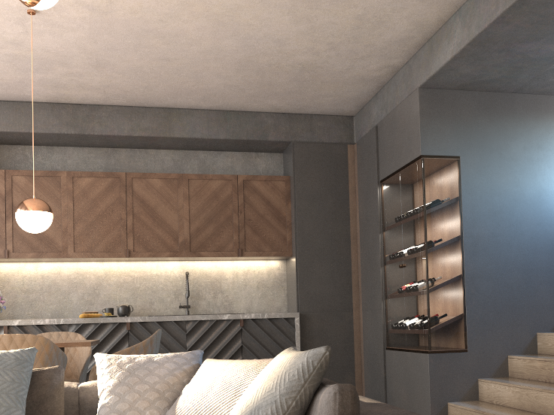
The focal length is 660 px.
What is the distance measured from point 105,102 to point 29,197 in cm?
119

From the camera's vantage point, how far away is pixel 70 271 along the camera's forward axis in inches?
274

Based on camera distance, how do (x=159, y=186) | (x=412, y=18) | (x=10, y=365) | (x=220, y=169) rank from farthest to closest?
(x=220, y=169), (x=159, y=186), (x=412, y=18), (x=10, y=365)

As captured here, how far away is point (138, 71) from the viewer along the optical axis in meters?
6.00

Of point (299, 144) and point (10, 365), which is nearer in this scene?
point (10, 365)

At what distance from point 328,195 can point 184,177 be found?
1505 millimetres

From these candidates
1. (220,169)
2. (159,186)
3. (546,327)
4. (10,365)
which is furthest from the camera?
(220,169)

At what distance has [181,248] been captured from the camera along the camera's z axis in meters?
6.86

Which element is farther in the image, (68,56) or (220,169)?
(220,169)

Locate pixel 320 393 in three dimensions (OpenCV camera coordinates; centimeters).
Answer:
(12, 51, 176)

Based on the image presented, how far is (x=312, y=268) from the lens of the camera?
6.92 m

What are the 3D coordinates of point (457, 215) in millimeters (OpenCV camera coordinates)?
(1493, 64, 5484)

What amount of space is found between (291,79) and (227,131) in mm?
1086

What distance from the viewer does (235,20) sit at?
507cm

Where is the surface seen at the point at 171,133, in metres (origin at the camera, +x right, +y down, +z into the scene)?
(-1.05, -0.73, 6.91)

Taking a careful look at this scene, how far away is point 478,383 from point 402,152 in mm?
2091

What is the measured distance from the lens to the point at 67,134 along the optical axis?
22.2 feet

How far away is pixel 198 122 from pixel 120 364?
13.9 ft

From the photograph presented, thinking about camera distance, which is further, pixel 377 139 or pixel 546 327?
pixel 377 139

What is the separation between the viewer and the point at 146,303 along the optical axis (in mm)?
7032

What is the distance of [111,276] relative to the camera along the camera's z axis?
23.0 feet

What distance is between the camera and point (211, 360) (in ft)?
10.1

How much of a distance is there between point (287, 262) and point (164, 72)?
242cm
